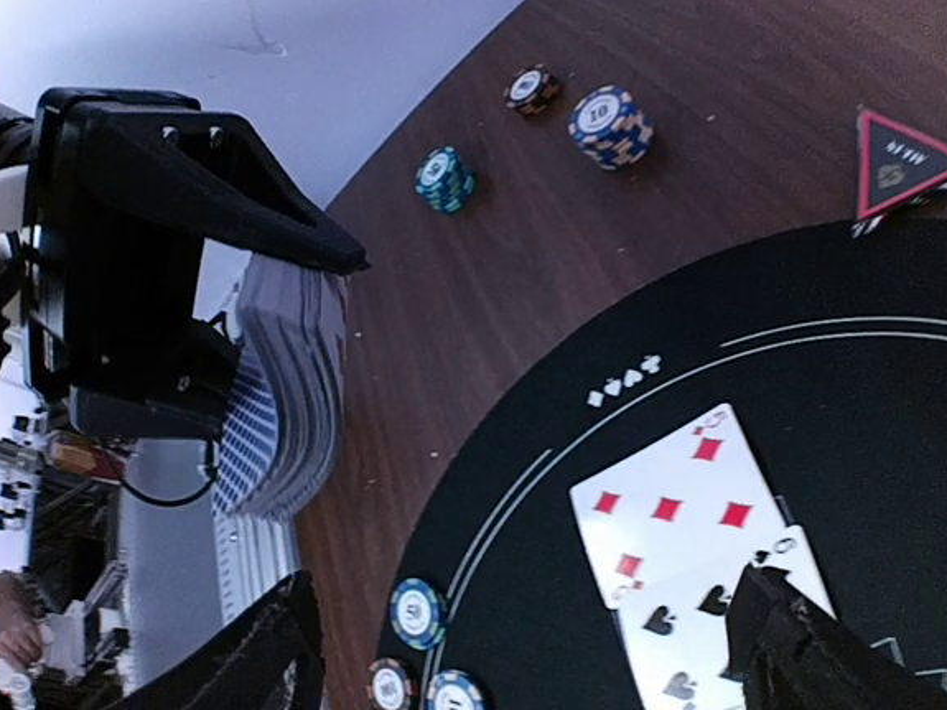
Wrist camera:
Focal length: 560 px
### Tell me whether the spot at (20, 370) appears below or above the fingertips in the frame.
above

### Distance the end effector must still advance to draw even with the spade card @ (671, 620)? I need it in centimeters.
6.9 cm

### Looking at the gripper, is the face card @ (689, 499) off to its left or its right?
right

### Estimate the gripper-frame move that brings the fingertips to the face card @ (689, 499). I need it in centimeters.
right: 6.8 cm, then down: 7.1 cm, then forward: 10.3 cm

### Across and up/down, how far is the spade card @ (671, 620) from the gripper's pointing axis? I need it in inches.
right: 2.3 in, then down: 4.3 in

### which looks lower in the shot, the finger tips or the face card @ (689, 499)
the finger tips

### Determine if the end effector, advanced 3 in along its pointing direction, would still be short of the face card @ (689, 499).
yes

